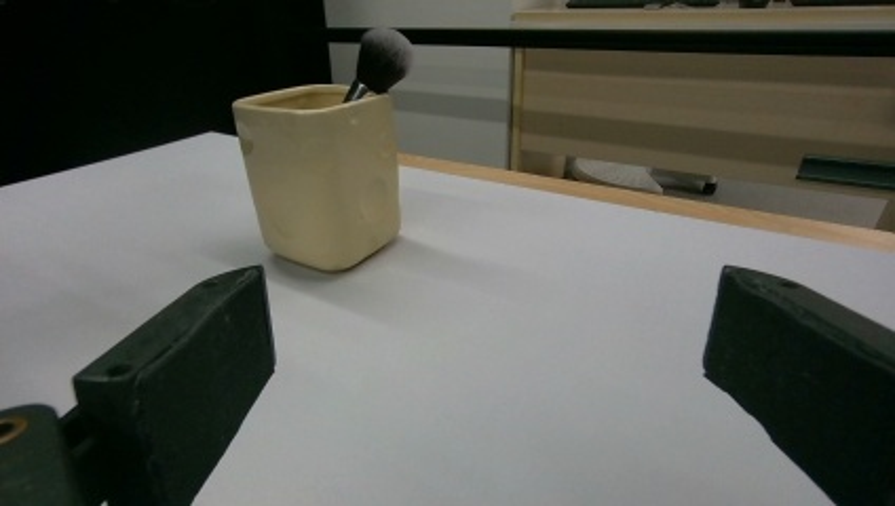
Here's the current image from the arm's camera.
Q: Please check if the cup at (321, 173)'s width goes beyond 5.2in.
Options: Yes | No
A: No
